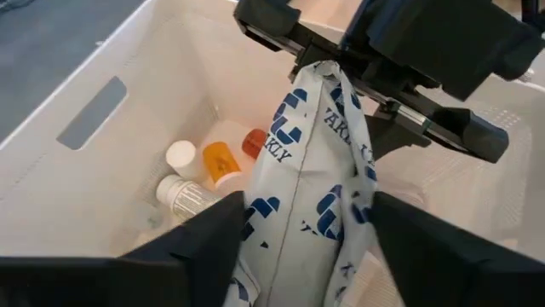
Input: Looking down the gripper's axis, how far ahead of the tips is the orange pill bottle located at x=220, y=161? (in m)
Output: Approximately 0.277 m
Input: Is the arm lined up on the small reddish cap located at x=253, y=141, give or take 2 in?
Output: Nope
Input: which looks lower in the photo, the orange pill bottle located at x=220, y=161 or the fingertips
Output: The fingertips
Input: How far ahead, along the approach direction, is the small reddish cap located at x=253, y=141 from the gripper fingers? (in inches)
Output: Approximately 11.6 in
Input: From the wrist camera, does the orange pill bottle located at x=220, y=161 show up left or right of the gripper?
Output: Left
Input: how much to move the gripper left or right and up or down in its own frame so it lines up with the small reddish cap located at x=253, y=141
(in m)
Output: 0.043 m to the left and 0.064 m down
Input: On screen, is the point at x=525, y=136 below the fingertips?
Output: Nope
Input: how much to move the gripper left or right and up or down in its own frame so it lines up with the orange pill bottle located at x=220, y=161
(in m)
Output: 0.089 m to the left and 0.089 m down
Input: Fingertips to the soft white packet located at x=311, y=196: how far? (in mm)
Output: Approximately 8 mm
